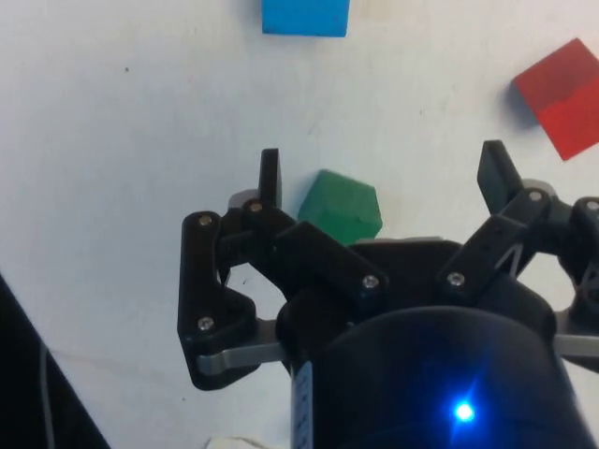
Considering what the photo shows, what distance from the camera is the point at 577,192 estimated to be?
47.8 cm

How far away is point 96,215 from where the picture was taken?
1.614 feet

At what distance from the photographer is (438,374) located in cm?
10.7

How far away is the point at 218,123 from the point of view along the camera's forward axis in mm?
432

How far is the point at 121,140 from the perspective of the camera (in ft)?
1.451

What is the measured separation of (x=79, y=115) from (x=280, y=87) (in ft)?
0.500

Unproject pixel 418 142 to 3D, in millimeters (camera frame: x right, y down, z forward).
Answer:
(91, -72, 444)

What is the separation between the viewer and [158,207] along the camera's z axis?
486 millimetres

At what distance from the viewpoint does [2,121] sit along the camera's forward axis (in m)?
0.432

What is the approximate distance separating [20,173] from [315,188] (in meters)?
0.239

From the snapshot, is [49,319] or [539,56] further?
[49,319]

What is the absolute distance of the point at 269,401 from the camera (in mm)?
681

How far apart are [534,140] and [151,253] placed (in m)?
0.339

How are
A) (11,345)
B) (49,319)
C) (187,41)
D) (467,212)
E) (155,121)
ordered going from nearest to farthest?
(187,41) → (155,121) → (467,212) → (49,319) → (11,345)

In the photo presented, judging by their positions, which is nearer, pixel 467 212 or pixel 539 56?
pixel 539 56

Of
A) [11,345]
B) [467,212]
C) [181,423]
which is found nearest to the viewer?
[467,212]

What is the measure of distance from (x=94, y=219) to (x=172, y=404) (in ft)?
0.945

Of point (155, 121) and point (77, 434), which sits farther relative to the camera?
point (77, 434)

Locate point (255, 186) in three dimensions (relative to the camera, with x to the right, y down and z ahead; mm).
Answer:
(-38, -40, 470)

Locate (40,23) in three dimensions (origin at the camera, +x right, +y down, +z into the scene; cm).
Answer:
(-17.4, -14.1, 38.3)

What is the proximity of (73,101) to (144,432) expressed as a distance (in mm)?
462

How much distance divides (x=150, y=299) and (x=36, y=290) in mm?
106
